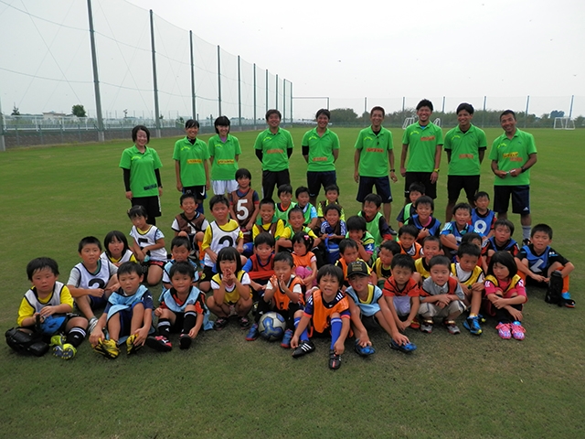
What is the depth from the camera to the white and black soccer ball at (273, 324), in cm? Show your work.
Edge pixels: (272, 311), (272, 341)
Physical size across the view ≈ 24.9 cm
Size in pixels = 341 − 311 = 30 px
Focal length ≈ 390 px
Depth = focal length × physical size / size in pixels = 390 × 24.9 / 30 = 323.7 cm
